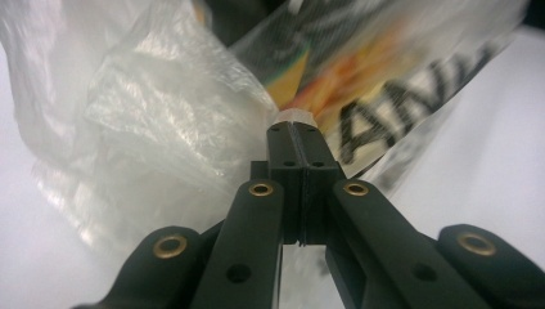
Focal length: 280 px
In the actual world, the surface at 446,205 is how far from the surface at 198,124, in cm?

16.5 cm

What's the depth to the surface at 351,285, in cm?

7.1 cm

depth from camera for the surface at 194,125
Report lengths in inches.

6.5 in

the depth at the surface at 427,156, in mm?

201 mm

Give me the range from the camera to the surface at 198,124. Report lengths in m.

0.166 m

